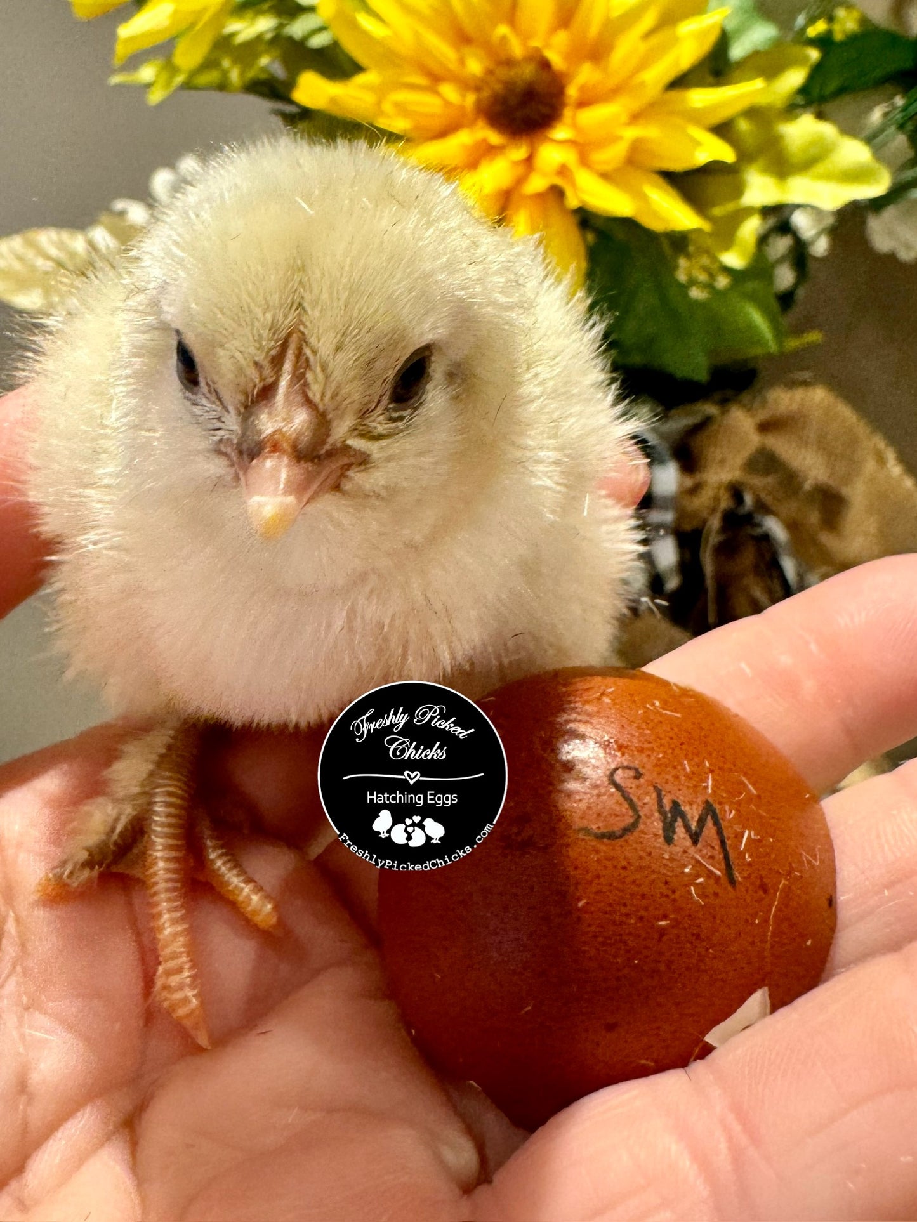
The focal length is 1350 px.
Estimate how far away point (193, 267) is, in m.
0.14
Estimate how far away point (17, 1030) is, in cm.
16.0
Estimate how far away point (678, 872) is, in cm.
14.2
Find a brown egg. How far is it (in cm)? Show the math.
Position in the image: (610, 893)
Endpoints: (434, 1062), (771, 747)
Size in the image = sqrt((771 - 434)^2 + (1062 - 747)^2) = 461 px
True size: about 4.9 cm
Depth = focal length * true size / size in the image = 1350 * 4.9 / 461 = 14.3 cm
